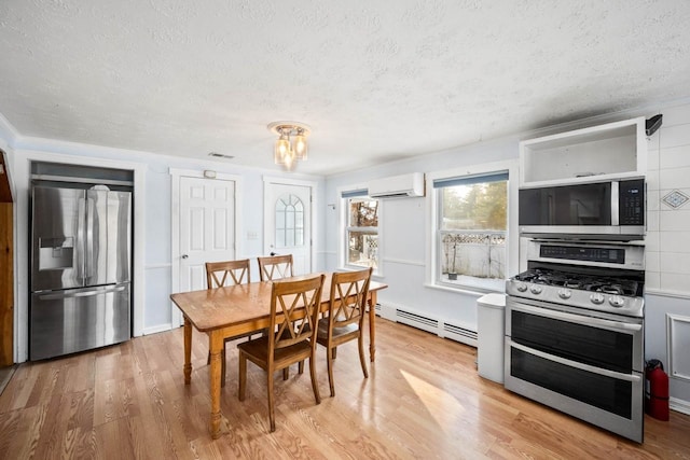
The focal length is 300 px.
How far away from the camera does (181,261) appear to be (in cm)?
389

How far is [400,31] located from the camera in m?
1.39

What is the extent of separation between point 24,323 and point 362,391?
3.36m

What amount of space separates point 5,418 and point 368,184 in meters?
4.06

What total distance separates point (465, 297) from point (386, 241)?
134 centimetres

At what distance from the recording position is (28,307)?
9.70 feet

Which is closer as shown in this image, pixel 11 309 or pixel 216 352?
pixel 216 352

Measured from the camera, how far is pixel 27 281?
296 centimetres

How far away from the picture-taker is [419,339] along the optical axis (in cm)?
347

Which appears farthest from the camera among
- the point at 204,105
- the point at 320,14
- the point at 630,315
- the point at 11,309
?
the point at 11,309

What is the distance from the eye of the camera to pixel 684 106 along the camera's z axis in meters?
2.13

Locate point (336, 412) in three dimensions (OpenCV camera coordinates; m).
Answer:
(-0.06, 1.31, 2.16)

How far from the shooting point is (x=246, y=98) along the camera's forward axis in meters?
2.11

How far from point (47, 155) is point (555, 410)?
5.08 m

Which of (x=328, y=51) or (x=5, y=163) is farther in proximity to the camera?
(x=5, y=163)

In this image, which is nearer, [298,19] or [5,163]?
[298,19]

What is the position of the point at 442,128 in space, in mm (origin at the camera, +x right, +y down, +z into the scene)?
(907, -942, 2791)

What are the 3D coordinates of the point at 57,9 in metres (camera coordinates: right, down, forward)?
(-1.18, -0.91, 1.23)

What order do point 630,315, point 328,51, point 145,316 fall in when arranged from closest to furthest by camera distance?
point 328,51, point 630,315, point 145,316

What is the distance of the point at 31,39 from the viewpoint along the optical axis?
56.1 inches

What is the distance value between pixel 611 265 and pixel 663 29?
1.61 metres

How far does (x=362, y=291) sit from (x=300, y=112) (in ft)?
5.17

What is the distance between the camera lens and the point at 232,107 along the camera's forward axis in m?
2.26
